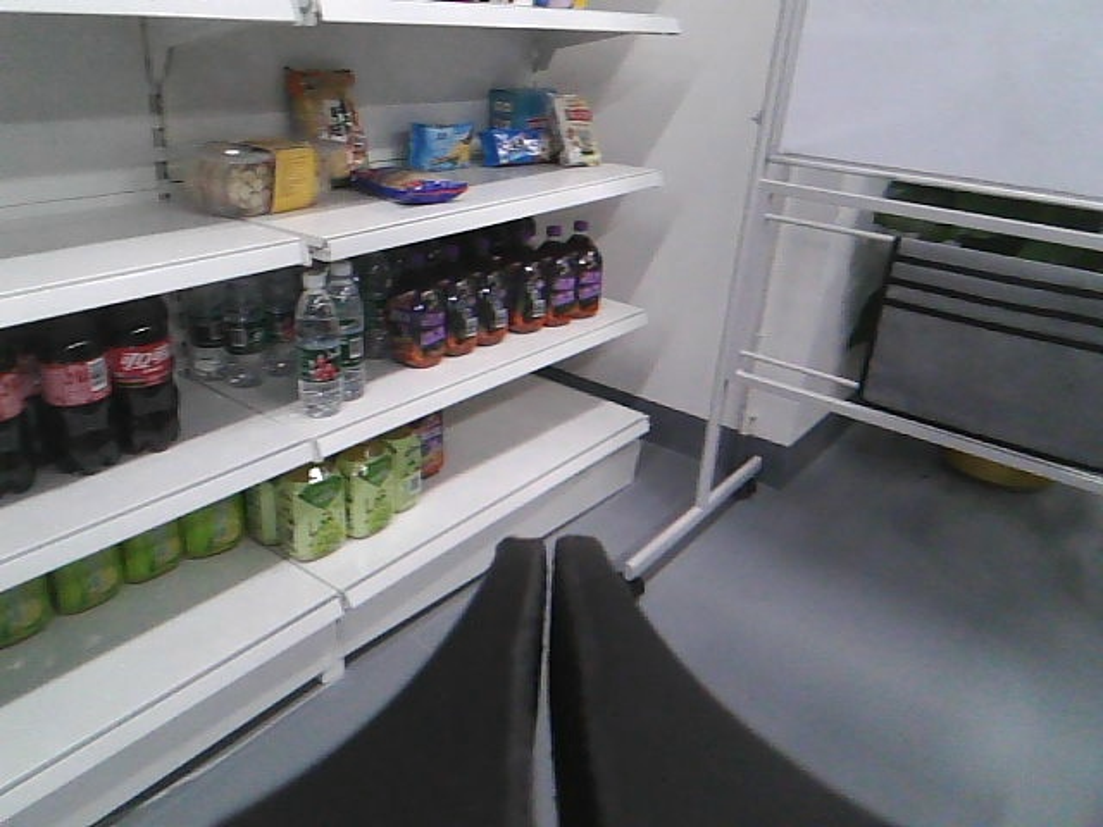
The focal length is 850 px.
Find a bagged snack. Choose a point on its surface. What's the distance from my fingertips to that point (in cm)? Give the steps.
Where the fingertips would meet: at (548, 598), depth ≈ 12.0 cm
Bagged snack: at (323, 107), depth ≈ 144.5 cm
Forward = object depth - fingertip depth = 144.5 - 12.0 = 132.5 cm
Right of the fingertips ≈ -37.8 cm
Down from the fingertips ≈ -49.8 cm
Total distance = sqrt(forward^2 + right^2 + down^2) = sqrt(132.5^2 + (-37.8)^2 + (-49.8)^2) = 146.5 cm
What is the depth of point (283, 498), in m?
1.331
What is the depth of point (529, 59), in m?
1.880
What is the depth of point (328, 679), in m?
1.355
